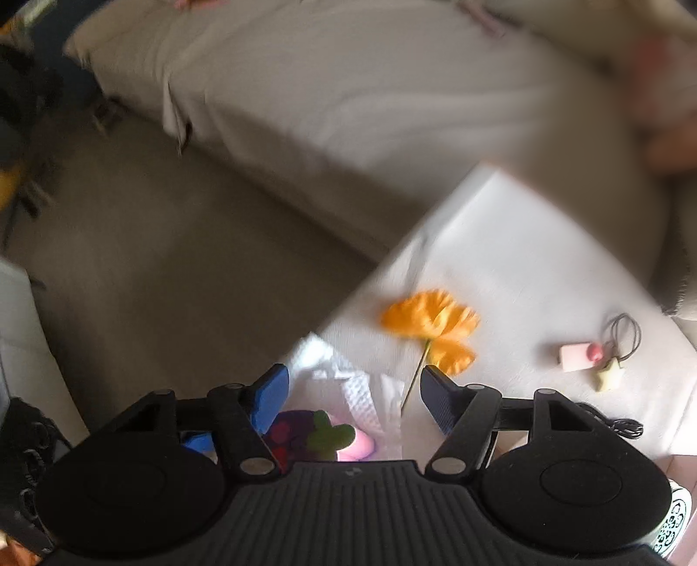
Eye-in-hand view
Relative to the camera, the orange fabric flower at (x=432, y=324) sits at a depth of 23.8 cm.
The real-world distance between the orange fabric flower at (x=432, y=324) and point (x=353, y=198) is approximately 31.6 cm.
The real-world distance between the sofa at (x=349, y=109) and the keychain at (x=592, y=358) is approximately 46.0 cm.
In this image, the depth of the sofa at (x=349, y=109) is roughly 44.5 cm.
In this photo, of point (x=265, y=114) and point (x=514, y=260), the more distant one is point (x=265, y=114).
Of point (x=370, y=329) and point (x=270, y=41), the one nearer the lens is point (x=370, y=329).
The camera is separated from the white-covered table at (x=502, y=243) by 27.6 cm.
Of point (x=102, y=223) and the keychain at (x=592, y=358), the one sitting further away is point (x=102, y=223).
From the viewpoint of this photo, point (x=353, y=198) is 49.7 cm away.
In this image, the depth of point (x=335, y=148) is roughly 44.7 cm.
